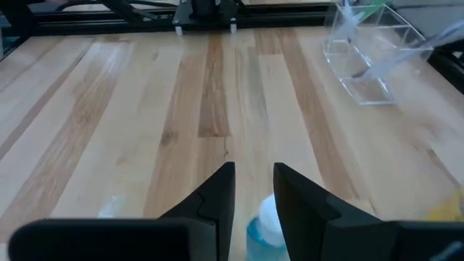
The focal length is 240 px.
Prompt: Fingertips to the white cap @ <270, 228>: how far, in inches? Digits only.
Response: 1.4

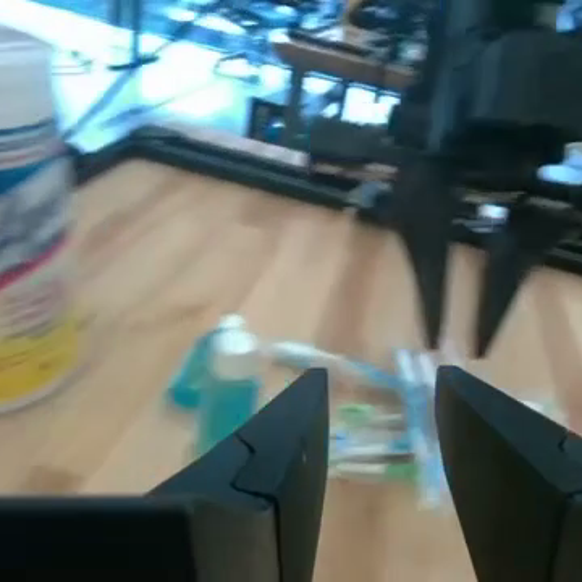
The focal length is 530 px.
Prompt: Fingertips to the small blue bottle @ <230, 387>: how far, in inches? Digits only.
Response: 8.1

